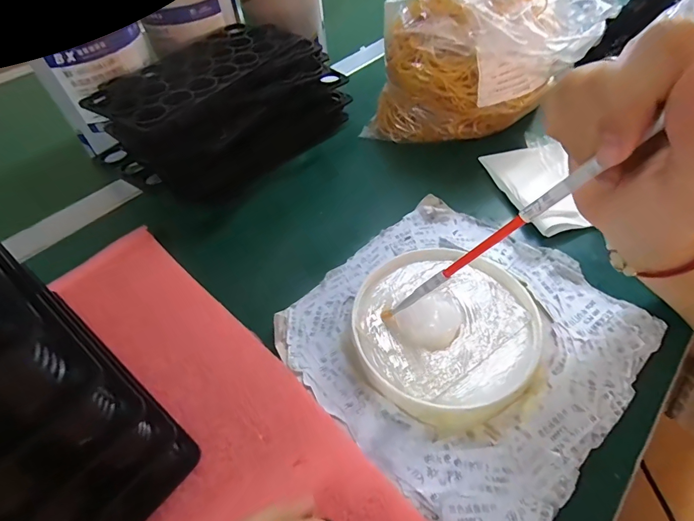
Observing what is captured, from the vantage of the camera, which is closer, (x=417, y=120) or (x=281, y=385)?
(x=281, y=385)

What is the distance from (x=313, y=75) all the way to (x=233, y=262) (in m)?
0.196

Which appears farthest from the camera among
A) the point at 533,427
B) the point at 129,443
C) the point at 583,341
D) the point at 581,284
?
the point at 581,284

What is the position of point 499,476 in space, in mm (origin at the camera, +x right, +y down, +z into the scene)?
(81, 115, 209)

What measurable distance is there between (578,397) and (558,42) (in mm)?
275

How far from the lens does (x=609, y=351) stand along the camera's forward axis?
24.8cm

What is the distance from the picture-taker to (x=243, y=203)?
1.218 ft

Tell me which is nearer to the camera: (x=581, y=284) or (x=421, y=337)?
(x=421, y=337)

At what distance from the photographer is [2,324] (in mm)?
121

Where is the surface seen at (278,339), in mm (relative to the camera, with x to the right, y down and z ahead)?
(-47, 54, 266)

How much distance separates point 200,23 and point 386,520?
472 millimetres

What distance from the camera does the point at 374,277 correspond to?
0.283 m

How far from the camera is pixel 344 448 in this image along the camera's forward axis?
21.6 centimetres

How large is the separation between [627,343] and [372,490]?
18.6 cm

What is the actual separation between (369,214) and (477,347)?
18.4 cm

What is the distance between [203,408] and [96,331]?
0.346 ft

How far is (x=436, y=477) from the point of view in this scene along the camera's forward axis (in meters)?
0.211

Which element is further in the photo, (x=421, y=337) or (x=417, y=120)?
(x=417, y=120)

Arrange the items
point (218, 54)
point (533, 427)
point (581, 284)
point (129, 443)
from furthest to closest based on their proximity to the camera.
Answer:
point (218, 54), point (581, 284), point (533, 427), point (129, 443)

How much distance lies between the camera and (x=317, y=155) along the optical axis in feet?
1.332

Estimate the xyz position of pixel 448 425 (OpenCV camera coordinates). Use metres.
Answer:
(0.058, 0.094, 0.222)

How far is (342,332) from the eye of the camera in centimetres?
27.4

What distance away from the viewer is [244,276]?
32.4 centimetres
